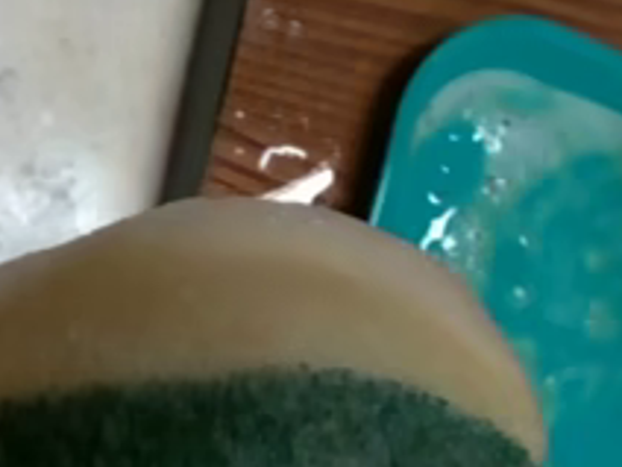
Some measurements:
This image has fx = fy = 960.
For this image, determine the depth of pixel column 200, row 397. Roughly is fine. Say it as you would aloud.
Three inches
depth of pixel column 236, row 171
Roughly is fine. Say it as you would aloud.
Eleven inches
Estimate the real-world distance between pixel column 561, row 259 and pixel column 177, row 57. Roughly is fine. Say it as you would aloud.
Six inches
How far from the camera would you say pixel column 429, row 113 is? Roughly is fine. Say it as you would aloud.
Twelve inches
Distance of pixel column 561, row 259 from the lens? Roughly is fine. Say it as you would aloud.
Thirteen inches
